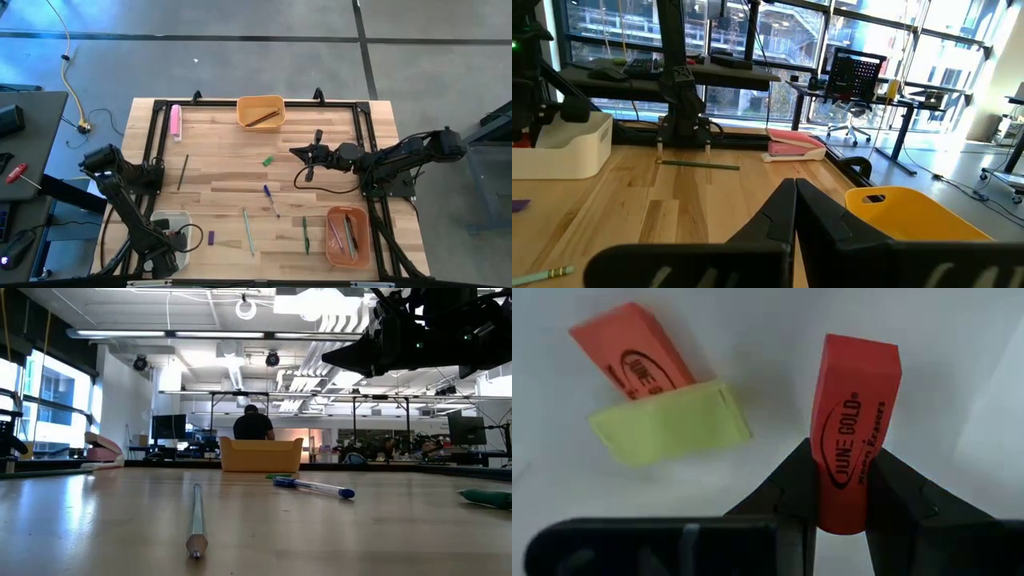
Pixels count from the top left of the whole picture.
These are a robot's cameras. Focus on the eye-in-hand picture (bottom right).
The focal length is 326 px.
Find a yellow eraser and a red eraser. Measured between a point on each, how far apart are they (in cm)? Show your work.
Yellow eraser: at (671, 423), depth: about 10.1 cm
Red eraser: at (852, 432), depth: about 8.0 cm
Difference in the image plane: about 5.4 cm
Depth difference = 10.1 - 8.0 = 2.1 cm
Straight-line distance = sqrt(difference in the image plane^2 + depth difference^2) = sqrt(5.4^2 + 2.1^2) = 5.8 cm
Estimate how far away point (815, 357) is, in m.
0.107
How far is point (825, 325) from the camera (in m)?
0.101
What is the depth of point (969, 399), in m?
0.120
